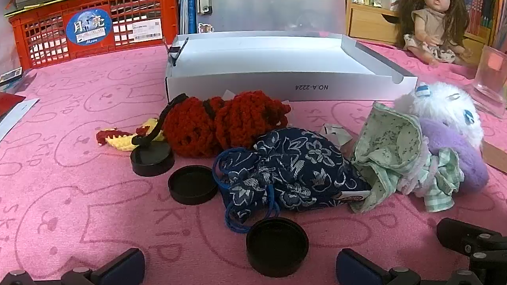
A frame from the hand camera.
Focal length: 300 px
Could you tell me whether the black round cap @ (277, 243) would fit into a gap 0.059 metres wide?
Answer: Yes
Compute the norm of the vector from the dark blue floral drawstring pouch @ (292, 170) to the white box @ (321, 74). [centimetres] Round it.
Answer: Approx. 17 centimetres
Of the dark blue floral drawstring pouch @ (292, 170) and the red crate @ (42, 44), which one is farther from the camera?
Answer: The red crate
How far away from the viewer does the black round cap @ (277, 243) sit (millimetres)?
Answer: Approx. 157 millimetres
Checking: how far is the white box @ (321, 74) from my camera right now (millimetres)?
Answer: Approx. 292 millimetres
